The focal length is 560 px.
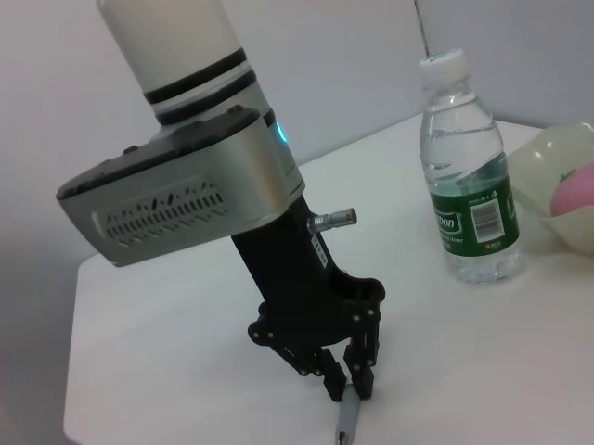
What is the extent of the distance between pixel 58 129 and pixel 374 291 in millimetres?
586

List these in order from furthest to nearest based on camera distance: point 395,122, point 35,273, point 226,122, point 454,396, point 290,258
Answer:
point 395,122, point 35,273, point 454,396, point 290,258, point 226,122

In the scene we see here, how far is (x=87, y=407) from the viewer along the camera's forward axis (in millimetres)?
475

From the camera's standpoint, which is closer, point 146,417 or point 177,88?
point 177,88

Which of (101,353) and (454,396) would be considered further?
(101,353)

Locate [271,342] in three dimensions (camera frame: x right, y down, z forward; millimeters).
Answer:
(-19, 72, 340)

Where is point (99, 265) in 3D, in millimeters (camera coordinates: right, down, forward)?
(-281, 57, 779)

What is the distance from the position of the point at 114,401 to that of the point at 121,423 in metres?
0.03

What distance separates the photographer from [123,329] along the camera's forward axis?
58.2cm

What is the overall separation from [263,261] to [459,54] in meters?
0.20

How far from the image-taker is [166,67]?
260mm

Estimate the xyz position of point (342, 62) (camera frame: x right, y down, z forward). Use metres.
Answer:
(0.059, -0.247, 0.861)

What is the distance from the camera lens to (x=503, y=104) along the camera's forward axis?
764 mm

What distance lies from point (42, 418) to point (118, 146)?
43.8cm

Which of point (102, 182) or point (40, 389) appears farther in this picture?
point (40, 389)

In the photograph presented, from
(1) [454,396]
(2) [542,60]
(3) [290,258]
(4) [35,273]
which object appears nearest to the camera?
(3) [290,258]

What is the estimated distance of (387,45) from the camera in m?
0.88

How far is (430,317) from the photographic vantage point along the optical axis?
433 millimetres

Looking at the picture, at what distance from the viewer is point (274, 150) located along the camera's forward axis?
10.13 inches

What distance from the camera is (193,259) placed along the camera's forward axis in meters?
0.69

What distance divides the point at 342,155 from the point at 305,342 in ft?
1.88

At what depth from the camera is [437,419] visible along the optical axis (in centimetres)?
34.1

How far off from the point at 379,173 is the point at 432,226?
0.20 m
